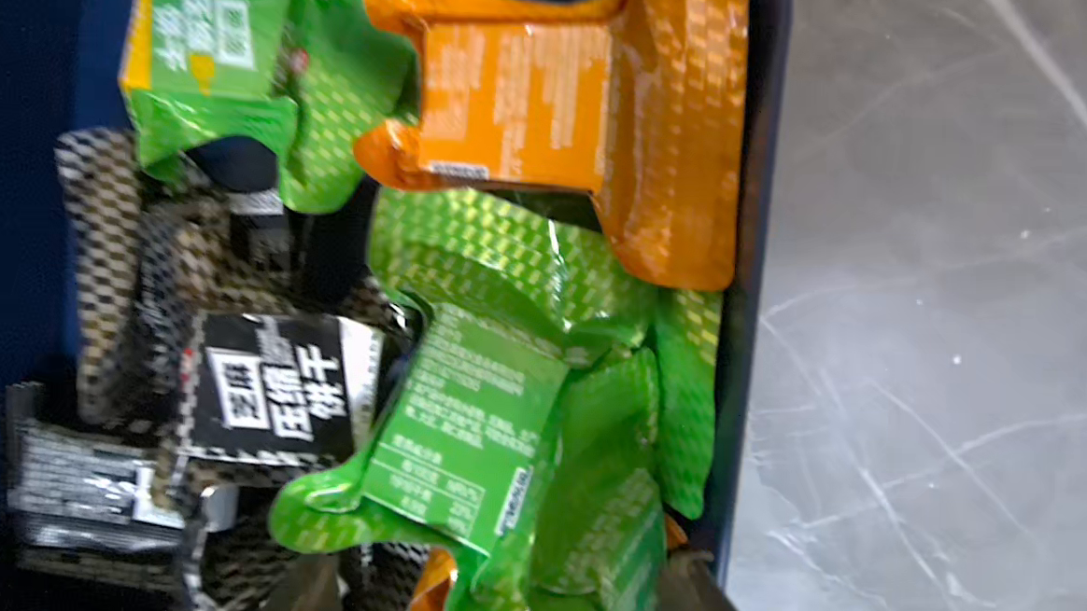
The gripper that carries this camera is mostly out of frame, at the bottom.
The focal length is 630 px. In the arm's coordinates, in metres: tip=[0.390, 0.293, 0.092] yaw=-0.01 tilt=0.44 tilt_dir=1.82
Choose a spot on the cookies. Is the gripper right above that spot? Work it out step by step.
Cookies: pixel (474, 443)
Where the gripper would land: (507, 476)
Error right in the image ~ -0.007 m
Error up in the image ~ 0.006 m
Image right, in the arm's axes = (cos(yaw), sin(yaw)) = (cos(-0.01), sin(-0.01)) = (1.000, -0.010)
Image up, in the arm's axes = (-sin(yaw), cos(yaw)) = (0.010, 1.000)
Move = error right * image right + error up * image up = -0.007 * (1.000, -0.010) + 0.006 * (0.010, 1.000) = (-0.007, 0.006) m
Goal = tip + move = (0.390, 0.293) + (-0.007, 0.006) = (0.383, 0.299) m
Distance to move = sqrt((-0.007)**2 + 0.006**2) = 0.009 m
Lined up (within 0.02 m)? 0.009 < 0.02, so yes
